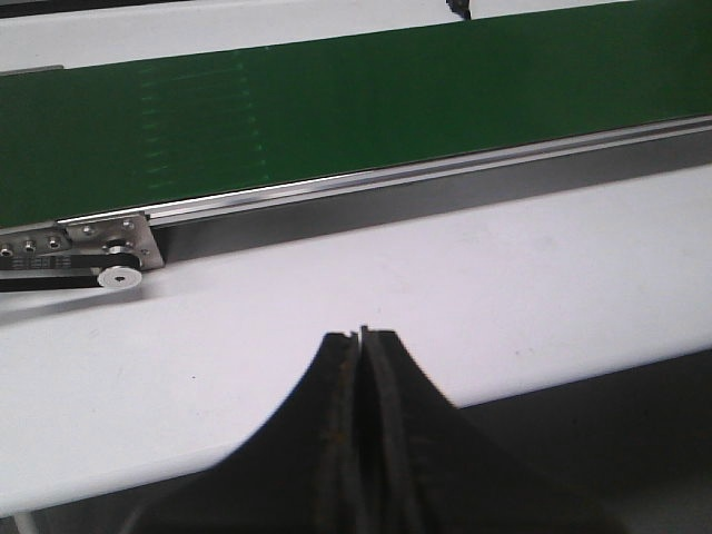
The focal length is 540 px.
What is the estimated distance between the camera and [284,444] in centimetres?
7.3

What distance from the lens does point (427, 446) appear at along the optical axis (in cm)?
7.3

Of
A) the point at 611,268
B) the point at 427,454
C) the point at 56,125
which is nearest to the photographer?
the point at 427,454

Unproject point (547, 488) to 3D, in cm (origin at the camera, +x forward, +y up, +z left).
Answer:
(6.2, -2.8, -2.1)

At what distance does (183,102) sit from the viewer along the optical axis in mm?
415

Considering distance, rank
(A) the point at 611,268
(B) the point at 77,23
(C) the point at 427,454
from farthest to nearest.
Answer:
(B) the point at 77,23 → (A) the point at 611,268 → (C) the point at 427,454

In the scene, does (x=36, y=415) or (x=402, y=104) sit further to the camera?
(x=402, y=104)

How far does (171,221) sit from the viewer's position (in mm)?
378

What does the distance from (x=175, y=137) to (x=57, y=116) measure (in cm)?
8.9

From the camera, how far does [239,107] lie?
16.38 inches

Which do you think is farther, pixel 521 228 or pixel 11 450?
pixel 521 228

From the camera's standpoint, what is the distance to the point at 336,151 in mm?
396

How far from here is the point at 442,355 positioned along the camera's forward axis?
0.387 meters

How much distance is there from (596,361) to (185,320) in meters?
0.294

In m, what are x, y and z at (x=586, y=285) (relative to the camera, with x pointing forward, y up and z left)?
(0.423, -0.033, -0.177)

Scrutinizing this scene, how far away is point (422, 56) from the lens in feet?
1.499

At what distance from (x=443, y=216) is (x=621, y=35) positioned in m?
0.226

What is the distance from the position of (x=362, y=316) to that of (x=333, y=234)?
7.6cm

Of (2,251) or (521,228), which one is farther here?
(521,228)

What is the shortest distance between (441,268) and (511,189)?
0.105m

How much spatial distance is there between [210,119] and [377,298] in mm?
183

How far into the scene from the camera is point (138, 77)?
1.402 feet

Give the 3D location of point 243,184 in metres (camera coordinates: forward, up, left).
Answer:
(0.376, 0.040, 0.078)
